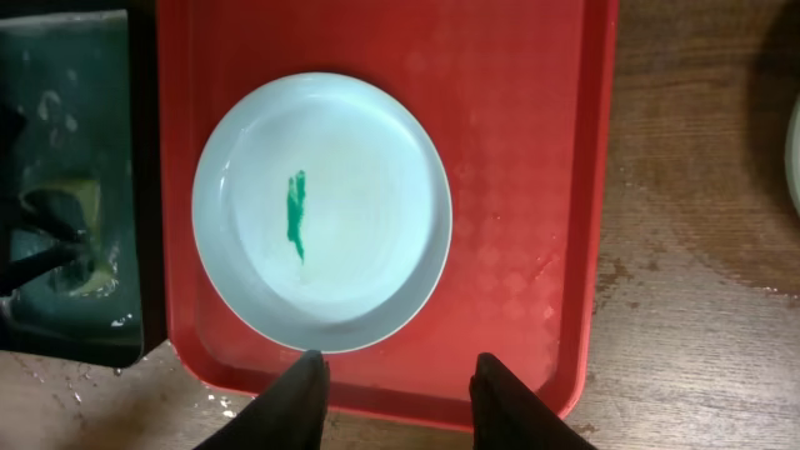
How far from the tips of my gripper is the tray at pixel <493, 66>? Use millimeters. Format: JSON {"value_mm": 221}
